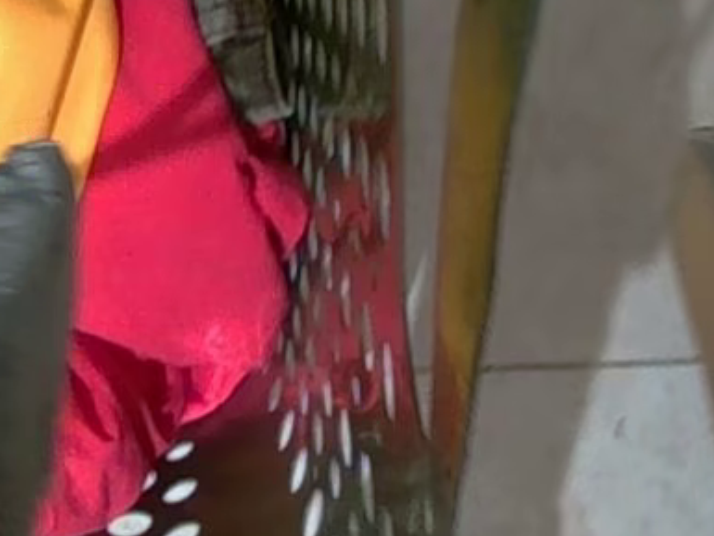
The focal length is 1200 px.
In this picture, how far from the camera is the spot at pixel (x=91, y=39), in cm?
34.6
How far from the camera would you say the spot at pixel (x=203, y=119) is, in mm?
360
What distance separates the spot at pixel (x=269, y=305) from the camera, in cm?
39.2
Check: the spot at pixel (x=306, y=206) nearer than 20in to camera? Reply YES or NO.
YES
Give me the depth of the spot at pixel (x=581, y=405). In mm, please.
562
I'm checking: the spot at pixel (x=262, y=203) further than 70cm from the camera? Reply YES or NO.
NO
